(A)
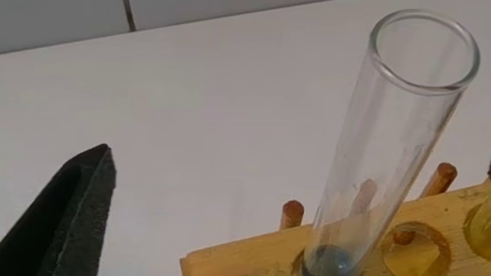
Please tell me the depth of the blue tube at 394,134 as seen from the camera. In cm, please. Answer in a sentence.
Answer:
Along the camera's viewing axis, the blue tube at 394,134 is 11 cm out.
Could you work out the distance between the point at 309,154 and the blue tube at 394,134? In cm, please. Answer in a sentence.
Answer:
A straight line from the point at 309,154 to the blue tube at 394,134 would be 20 cm long.
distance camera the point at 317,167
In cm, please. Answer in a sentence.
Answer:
The point at 317,167 lies at roughly 30 cm from the camera.
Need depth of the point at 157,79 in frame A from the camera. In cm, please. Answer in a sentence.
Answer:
The point at 157,79 in frame A appears at a camera distance of 33 cm.
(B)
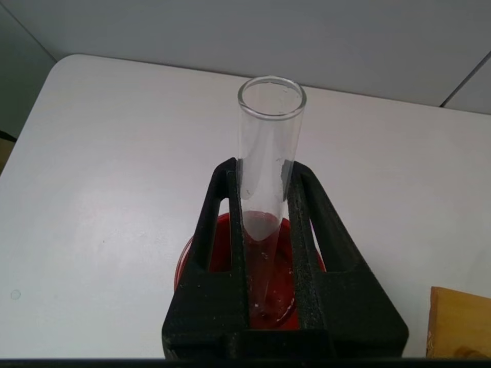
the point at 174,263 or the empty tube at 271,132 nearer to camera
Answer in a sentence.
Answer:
Of the two, the point at 174,263 and the empty tube at 271,132, the one nearest the camera is the empty tube at 271,132.
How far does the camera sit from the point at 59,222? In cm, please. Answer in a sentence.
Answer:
In this image, the depth of the point at 59,222 is roughly 29 cm.
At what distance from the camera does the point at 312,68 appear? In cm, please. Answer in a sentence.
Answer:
From the lens, the point at 312,68 is about 29 cm away.
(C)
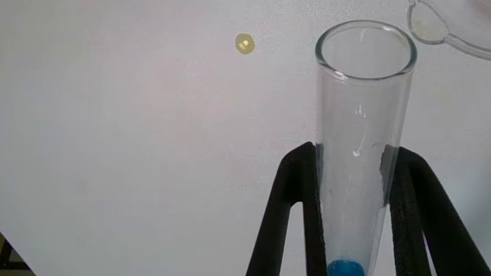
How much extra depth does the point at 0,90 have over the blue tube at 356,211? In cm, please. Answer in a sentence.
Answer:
The point at 0,90 is more remote from the camera than the blue tube at 356,211 by 26 cm.
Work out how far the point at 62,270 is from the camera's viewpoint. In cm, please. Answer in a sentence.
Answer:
The estimated depth of the point at 62,270 from the camera is 41 cm.
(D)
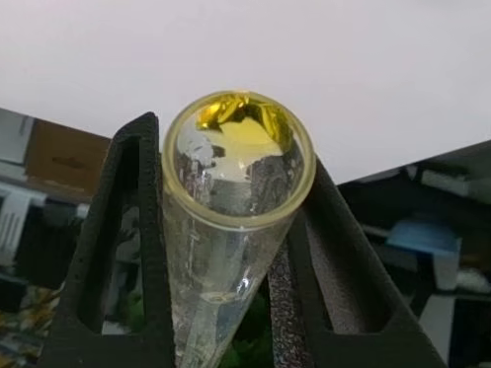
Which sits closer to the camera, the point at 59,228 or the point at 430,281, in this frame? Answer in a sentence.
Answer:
Weighing the point at 59,228 against the point at 430,281 for camera distance, the nearer is the point at 430,281.
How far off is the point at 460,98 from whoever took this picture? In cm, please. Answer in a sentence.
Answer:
The point at 460,98 appears at a camera distance of 31 cm.
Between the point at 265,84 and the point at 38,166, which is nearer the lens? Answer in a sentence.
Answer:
Comparing the point at 38,166 and the point at 265,84, the smaller distance from the camera belongs to the point at 265,84.
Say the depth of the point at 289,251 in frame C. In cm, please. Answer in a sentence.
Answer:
The point at 289,251 in frame C has a depth from the camera of 29 cm.
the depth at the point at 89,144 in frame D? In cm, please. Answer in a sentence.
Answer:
The point at 89,144 in frame D sits 246 cm from the camera.
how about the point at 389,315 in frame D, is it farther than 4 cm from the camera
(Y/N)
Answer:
Y.
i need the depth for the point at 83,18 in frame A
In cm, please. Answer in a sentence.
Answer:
The estimated depth of the point at 83,18 in frame A from the camera is 33 cm.
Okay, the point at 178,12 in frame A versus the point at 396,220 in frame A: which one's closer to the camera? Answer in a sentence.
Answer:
Weighing the point at 178,12 in frame A against the point at 396,220 in frame A for camera distance, the nearer is the point at 396,220 in frame A.
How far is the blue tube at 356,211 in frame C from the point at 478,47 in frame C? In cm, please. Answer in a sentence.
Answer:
From the blue tube at 356,211 in frame C to the point at 478,47 in frame C it is 10 cm.
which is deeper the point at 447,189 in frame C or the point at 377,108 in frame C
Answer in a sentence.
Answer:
Seen from the camera, of the point at 447,189 in frame C and the point at 377,108 in frame C the further one is the point at 447,189 in frame C.
